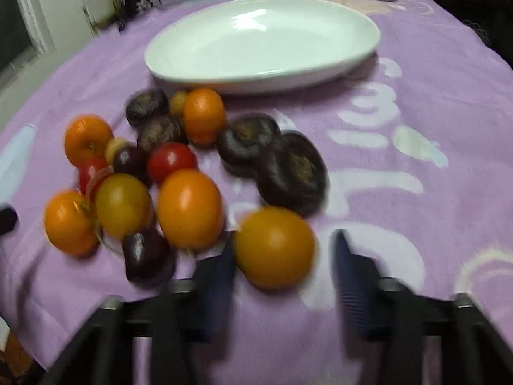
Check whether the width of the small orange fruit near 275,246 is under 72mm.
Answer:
Yep.
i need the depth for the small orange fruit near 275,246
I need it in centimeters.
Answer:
Roughly 9.5cm from the viewpoint.
